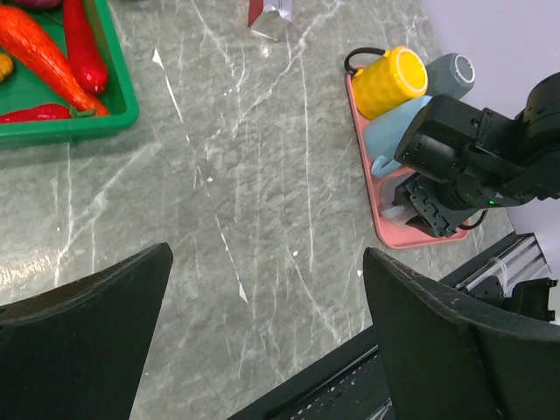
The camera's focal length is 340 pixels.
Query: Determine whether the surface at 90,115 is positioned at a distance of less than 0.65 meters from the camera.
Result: Yes
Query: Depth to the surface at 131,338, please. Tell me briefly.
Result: 0.11 meters from the camera.
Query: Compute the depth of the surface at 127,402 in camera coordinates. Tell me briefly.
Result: I'd say 0.11 meters.
